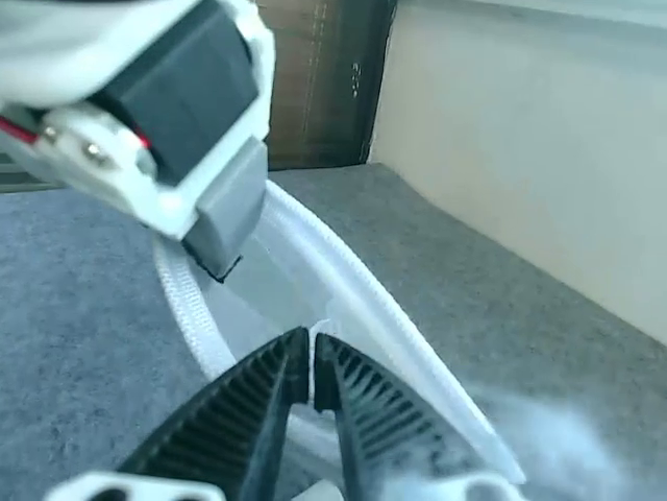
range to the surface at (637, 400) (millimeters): 352
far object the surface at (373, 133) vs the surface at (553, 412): surface at (373, 133)
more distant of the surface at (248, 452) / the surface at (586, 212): surface at (586, 212)
